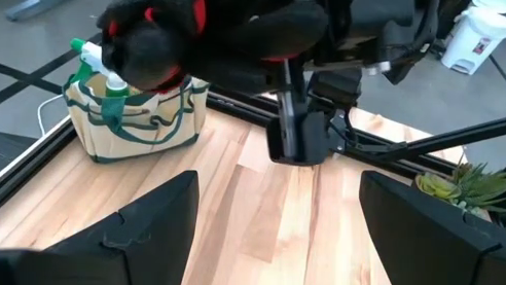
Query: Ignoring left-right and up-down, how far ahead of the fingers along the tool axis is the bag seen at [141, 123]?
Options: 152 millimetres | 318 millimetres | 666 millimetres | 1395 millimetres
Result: 318 millimetres
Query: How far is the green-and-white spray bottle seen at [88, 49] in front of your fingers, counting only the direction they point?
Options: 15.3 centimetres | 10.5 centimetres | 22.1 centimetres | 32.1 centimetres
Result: 32.1 centimetres
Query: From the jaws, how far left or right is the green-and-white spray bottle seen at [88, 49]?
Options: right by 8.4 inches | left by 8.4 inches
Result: left by 8.4 inches
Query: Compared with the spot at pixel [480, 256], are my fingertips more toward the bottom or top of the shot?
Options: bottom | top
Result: top
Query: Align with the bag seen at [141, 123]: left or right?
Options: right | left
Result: left
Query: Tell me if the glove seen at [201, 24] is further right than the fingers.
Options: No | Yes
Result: No
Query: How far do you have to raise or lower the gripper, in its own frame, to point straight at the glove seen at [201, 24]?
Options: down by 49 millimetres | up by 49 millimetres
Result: up by 49 millimetres
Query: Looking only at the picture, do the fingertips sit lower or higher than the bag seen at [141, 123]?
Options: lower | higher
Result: lower
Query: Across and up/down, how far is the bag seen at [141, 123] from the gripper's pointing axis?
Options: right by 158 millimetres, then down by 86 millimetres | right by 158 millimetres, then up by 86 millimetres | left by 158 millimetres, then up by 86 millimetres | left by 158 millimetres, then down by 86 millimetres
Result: left by 158 millimetres, then down by 86 millimetres
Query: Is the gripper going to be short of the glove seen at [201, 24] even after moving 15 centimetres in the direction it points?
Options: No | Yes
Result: No
